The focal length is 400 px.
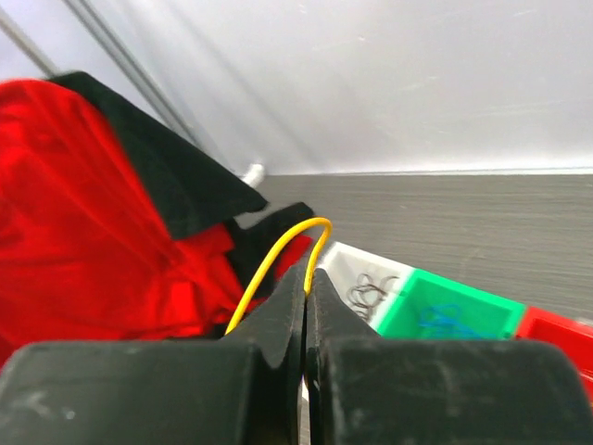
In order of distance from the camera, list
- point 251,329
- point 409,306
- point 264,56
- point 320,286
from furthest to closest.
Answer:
point 264,56 > point 409,306 > point 320,286 > point 251,329

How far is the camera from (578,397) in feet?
0.098

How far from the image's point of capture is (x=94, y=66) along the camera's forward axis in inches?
30.13

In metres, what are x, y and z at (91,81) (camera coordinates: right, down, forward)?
(-0.205, -0.142, 0.409)

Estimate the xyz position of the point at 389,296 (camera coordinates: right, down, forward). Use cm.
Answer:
(10.2, 8.0, 43.2)

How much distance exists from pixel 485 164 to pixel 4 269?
27.26 inches

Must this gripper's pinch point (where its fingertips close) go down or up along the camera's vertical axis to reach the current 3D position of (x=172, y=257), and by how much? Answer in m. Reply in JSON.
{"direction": "down", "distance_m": 0.028}

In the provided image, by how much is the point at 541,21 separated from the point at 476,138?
0.179 metres

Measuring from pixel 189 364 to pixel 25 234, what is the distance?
57.5cm

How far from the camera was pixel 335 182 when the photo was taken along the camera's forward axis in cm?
74.6

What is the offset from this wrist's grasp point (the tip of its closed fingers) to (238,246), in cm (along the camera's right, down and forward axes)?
(-8.4, 1.3, 42.0)

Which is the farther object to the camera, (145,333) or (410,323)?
(145,333)

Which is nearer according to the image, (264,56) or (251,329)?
(251,329)

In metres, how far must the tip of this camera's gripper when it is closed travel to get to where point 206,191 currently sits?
0.343

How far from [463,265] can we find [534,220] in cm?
10.6

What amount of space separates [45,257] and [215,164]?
0.862 ft

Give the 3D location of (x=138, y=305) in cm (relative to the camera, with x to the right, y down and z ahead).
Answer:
(-24.4, 12.9, 62.8)

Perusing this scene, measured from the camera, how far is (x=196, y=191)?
460 millimetres

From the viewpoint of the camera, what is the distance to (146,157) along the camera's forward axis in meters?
0.434

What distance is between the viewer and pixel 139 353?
3.4cm

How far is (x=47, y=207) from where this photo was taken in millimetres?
480

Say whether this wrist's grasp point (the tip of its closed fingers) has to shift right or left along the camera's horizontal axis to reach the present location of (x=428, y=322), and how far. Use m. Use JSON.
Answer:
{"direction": "right", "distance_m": 0.148}

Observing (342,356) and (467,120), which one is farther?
(467,120)

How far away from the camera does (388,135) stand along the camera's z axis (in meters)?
0.647

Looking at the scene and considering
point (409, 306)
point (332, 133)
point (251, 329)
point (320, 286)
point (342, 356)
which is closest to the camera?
point (342, 356)

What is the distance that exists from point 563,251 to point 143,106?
30.99 inches

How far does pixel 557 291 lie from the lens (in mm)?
423
